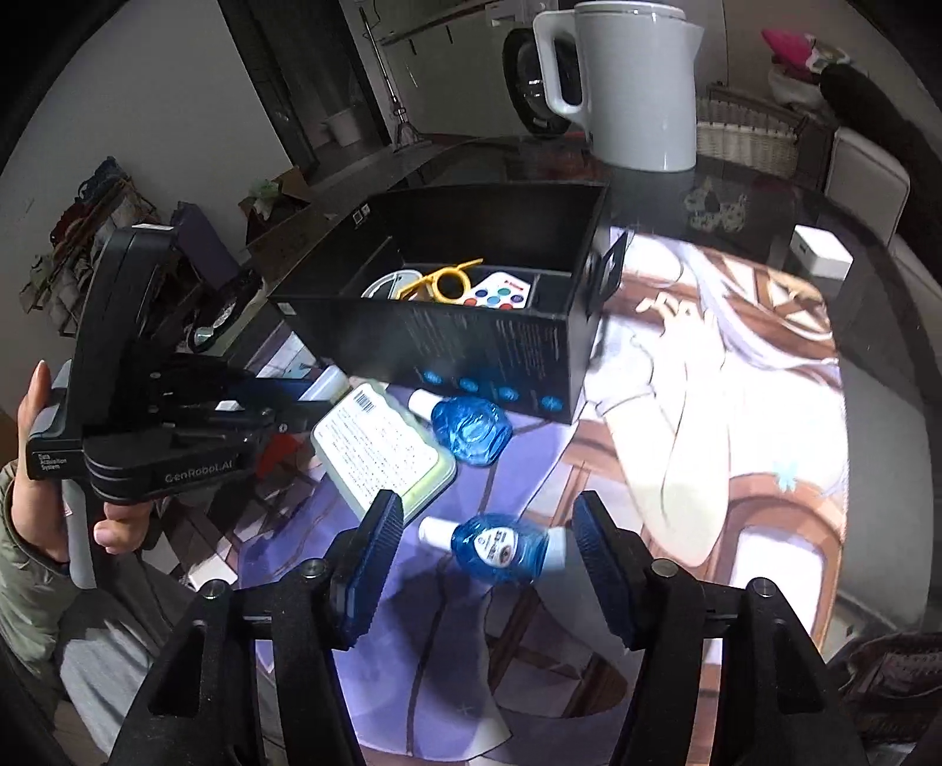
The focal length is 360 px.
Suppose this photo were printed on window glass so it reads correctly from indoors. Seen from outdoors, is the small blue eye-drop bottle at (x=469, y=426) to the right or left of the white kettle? right
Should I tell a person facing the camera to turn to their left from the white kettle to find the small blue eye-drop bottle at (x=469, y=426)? no
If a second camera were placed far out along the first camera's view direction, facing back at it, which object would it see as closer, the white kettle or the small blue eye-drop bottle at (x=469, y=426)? the white kettle
